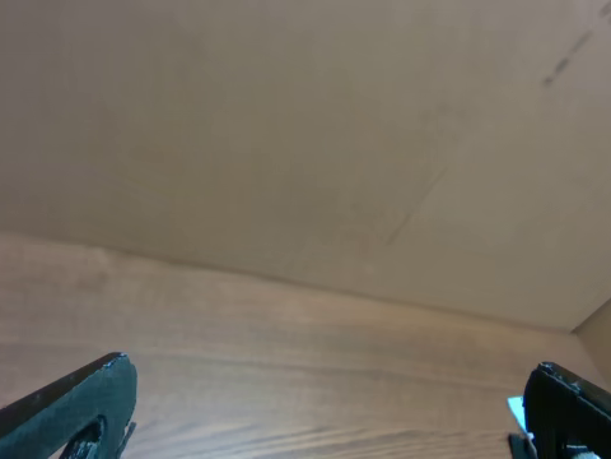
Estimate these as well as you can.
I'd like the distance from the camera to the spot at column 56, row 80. 47.7 cm
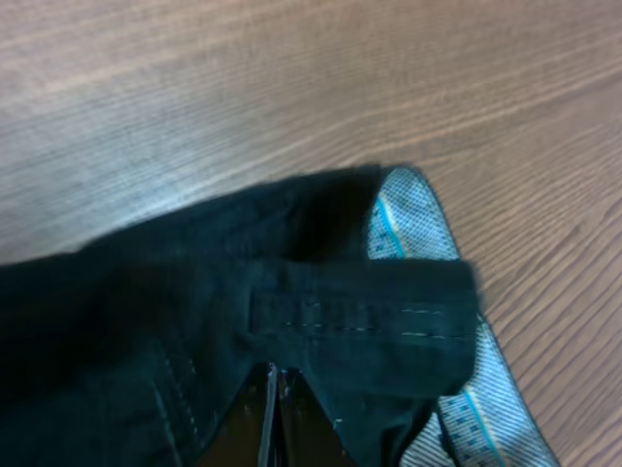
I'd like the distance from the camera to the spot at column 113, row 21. 18.4 cm
